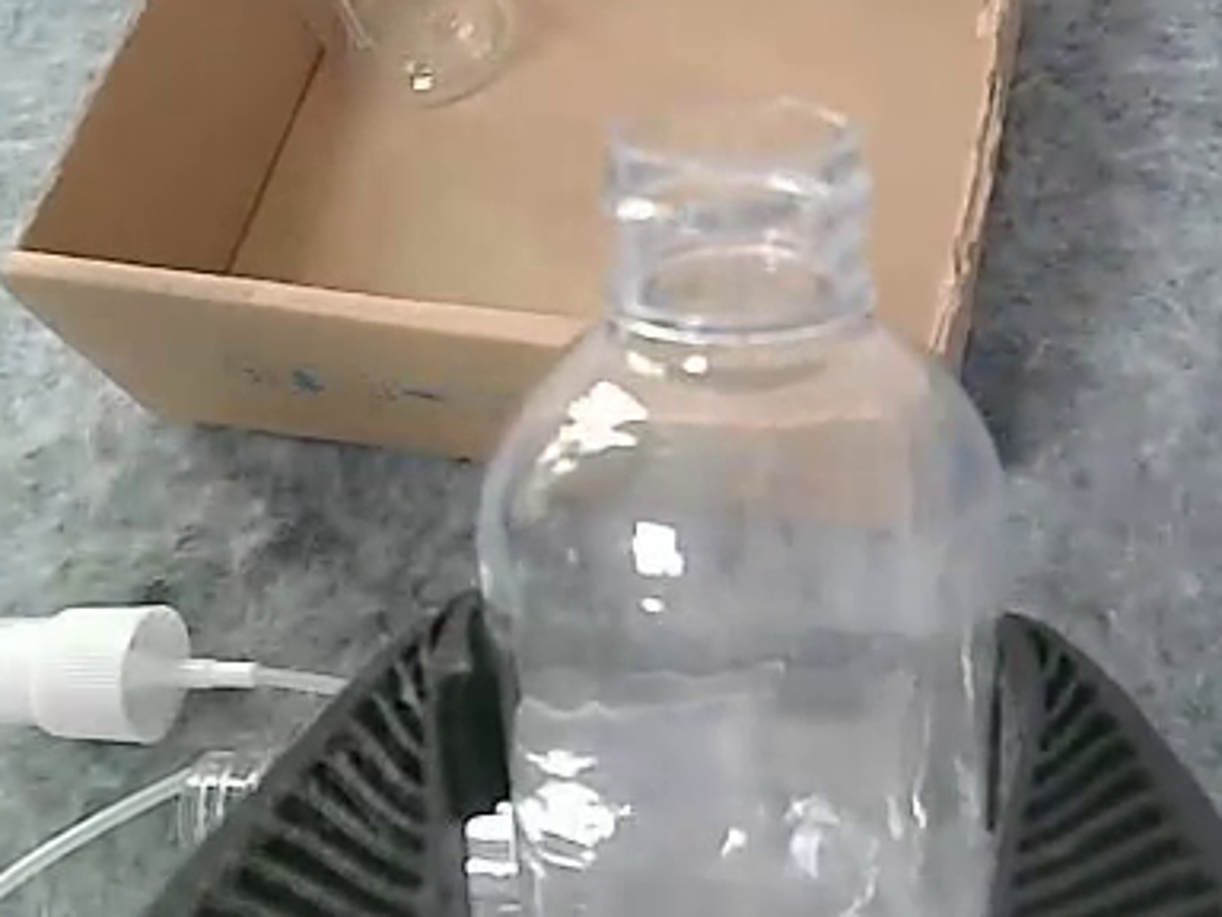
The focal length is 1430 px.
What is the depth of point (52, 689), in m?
0.239
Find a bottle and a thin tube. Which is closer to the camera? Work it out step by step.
Bottle: pixel (746, 498), depth ≈ 12.5 cm
Thin tube: pixel (163, 788), depth ≈ 24.7 cm
Depths: 12.5 < 24.7
Closer: bottle
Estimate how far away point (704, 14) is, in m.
0.305
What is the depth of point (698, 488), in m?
0.125
